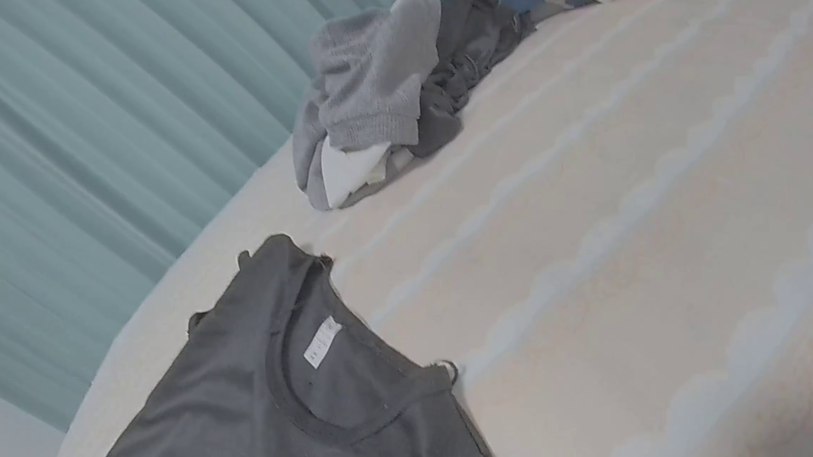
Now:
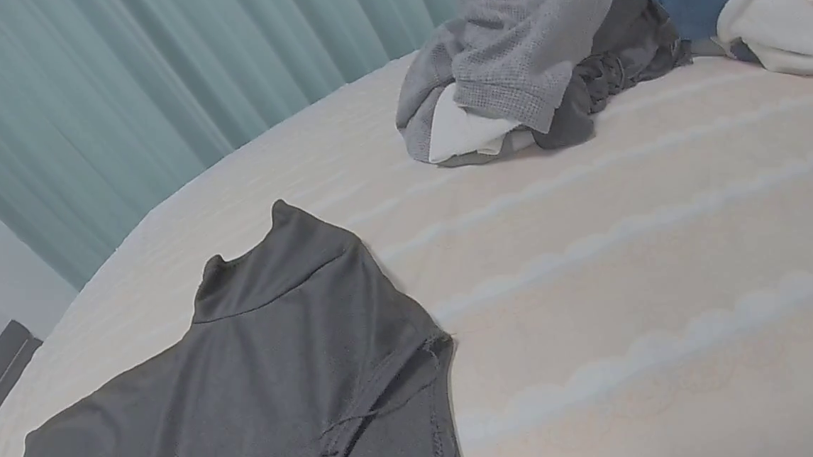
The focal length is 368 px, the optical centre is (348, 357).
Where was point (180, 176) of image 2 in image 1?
[135, 298]
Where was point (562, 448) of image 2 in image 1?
[496, 401]
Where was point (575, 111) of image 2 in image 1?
[436, 114]
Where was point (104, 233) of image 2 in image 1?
[79, 372]
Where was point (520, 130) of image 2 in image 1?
[396, 150]
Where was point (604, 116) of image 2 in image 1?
[467, 108]
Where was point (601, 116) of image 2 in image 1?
[466, 109]
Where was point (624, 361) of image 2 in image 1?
[530, 301]
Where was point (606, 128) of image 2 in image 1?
[471, 118]
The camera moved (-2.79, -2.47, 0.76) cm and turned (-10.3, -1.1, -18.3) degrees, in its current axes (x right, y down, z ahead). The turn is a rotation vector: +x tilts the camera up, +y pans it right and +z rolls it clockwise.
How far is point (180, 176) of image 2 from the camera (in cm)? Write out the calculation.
Match in image 1: (135, 298)
Lens distortion: too large to triangulate
Depth by eye ~ 153.2 cm
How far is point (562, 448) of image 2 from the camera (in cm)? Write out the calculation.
Match in image 1: (496, 401)
Lens distortion: too large to triangulate
Depth by eye ~ 12.8 cm
